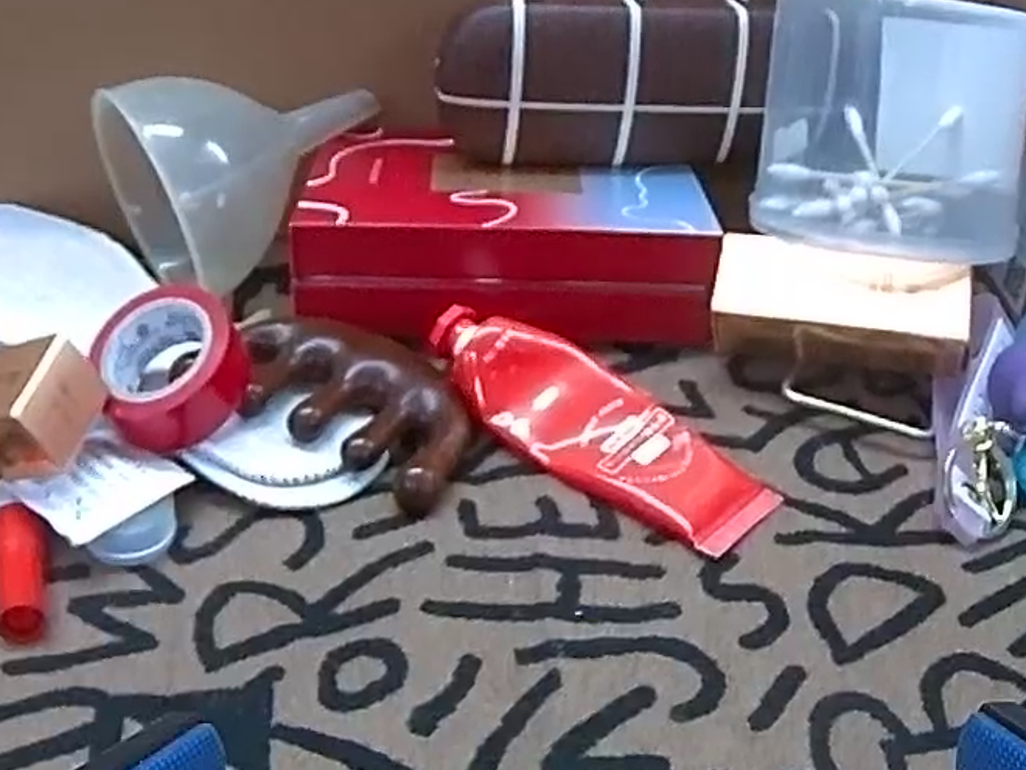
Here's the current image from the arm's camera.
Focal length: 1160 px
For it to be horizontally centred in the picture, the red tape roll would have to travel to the right.
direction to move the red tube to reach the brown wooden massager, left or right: left
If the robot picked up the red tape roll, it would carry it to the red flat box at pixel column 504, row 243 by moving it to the right in the frame.
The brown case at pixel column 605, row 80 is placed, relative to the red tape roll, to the right in this shot.
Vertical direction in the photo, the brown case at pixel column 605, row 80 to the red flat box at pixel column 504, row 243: down.
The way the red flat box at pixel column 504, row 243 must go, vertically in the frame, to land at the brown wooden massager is down.
